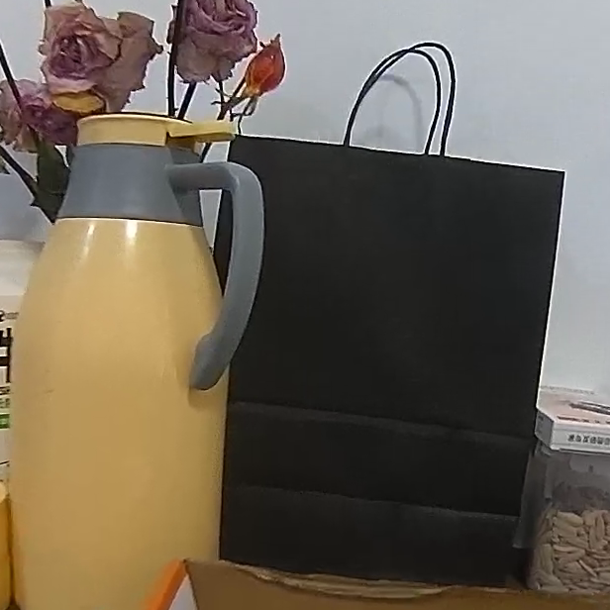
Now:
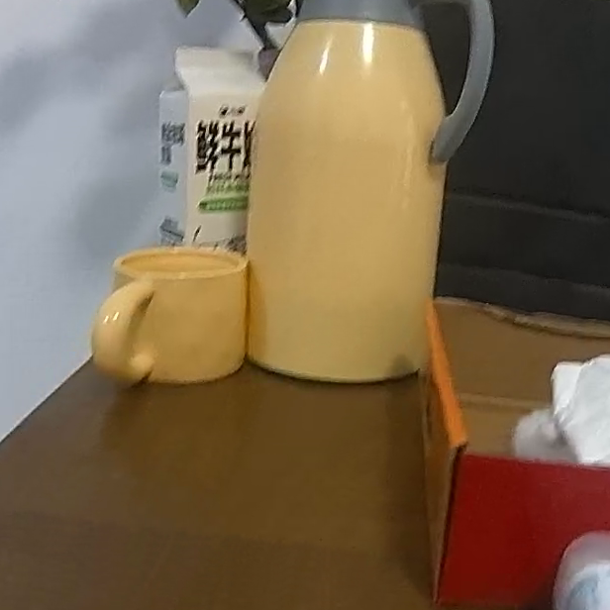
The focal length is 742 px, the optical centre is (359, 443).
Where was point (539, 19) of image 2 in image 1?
[363, 192]
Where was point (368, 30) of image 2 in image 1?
[130, 225]
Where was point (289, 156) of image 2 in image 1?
[41, 378]
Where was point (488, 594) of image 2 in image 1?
out of view
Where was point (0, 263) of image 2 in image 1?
out of view
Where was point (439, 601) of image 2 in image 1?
out of view
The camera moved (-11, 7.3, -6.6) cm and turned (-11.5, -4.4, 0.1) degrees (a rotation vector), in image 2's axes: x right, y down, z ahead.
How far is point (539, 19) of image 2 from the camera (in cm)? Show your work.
Same point in image 1: (363, 192)
Lens distortion: too large to triangulate
Depth ≈ 54.0 cm
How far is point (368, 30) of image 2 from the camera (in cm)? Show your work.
Same point in image 1: (130, 225)
Lens distortion: too large to triangulate
Depth ≈ 43.4 cm
